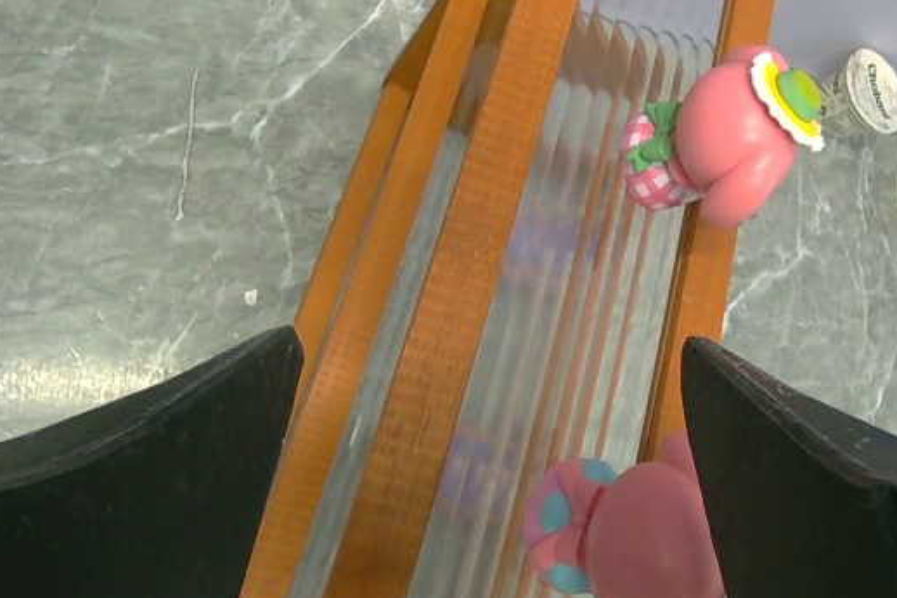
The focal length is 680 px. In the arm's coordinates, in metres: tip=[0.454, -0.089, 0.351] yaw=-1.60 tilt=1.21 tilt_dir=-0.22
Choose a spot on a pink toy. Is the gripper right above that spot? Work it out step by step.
Pink toy: pixel (717, 148)
Spot straight below the gripper: (421, 367)
Error right in the picture ≈ 0.072 m
Error up in the picture ≈ 0.064 m
Picture right, in the arm's axes = (cos(yaw), sin(yaw)) = (cos(-1.60), sin(-1.60)) = (-0.029, -1.000)
Picture up, in the arm's axes = (-sin(yaw), cos(yaw)) = (1.000, -0.029)
Move = error right · picture right + error up · picture up = 0.072 · (-0.029, -1.000) + 0.064 · (1.000, -0.029) = (0.062, -0.074) m
New position = tip + move = (0.454, -0.089) + (0.062, -0.074) = (0.516, -0.163) m
Length of the move = √(0.062² + (-0.074)²) = 0.097 m
Lined up (within 0.02 m)? 0.097 ≥ 0.02, so no
